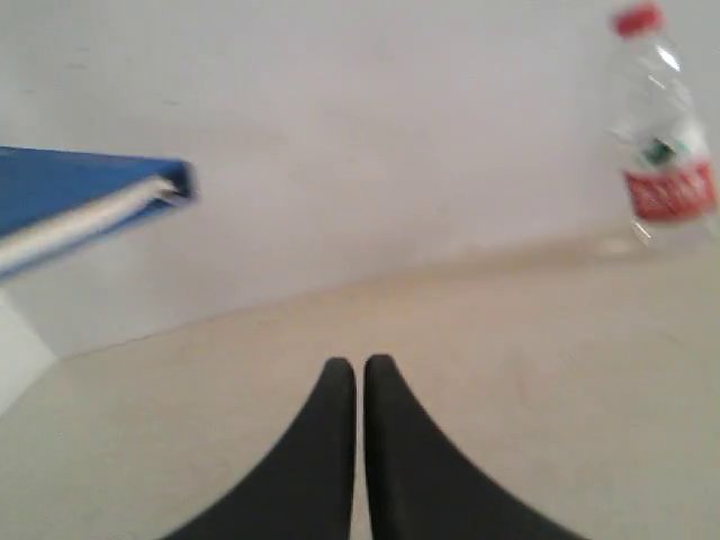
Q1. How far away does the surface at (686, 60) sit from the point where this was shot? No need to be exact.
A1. 49 centimeters, roughly.

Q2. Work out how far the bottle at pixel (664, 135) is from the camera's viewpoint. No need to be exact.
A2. 44 centimeters from the camera.

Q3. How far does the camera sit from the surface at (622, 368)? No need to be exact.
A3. Depth: 41 centimeters.

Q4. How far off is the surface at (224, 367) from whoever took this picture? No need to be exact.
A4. I'd estimate 72 centimeters.

